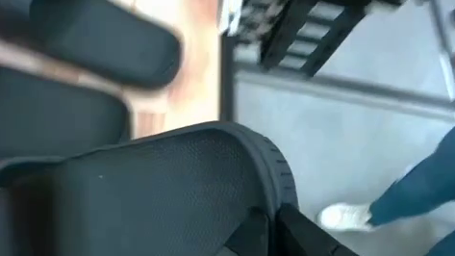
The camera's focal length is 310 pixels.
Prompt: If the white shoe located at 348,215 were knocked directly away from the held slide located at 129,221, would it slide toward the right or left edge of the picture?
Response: right

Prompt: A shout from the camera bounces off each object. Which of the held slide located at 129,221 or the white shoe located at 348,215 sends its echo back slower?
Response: the white shoe

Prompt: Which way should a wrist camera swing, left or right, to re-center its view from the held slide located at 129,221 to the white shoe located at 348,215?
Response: right

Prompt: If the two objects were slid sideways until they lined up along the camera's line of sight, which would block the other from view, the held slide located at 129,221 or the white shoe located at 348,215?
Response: the held slide

